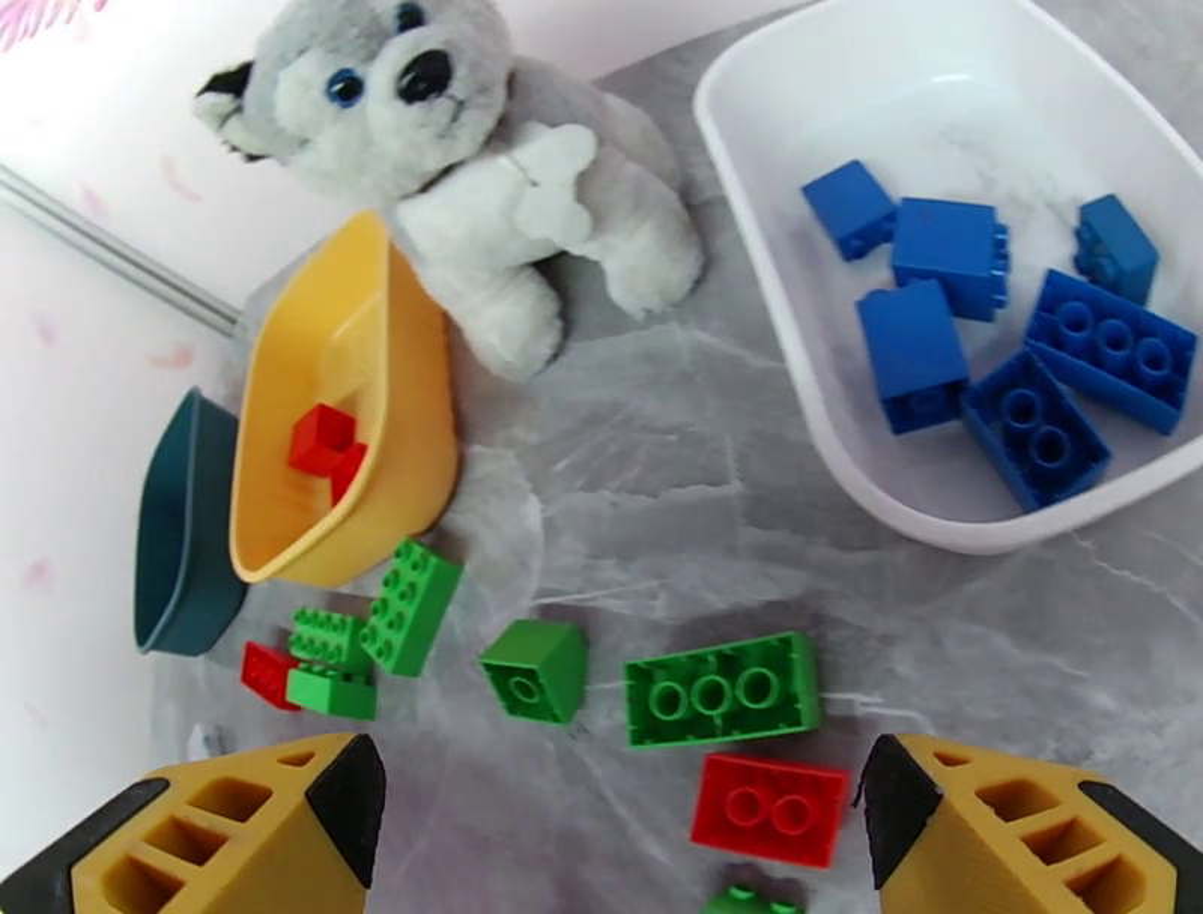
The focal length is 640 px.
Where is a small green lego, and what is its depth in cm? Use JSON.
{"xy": [536, 668], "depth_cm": 22.2}
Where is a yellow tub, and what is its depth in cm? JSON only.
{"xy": [352, 337], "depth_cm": 44.7}
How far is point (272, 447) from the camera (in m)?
0.388
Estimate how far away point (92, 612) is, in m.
0.524
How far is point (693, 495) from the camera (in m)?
0.249
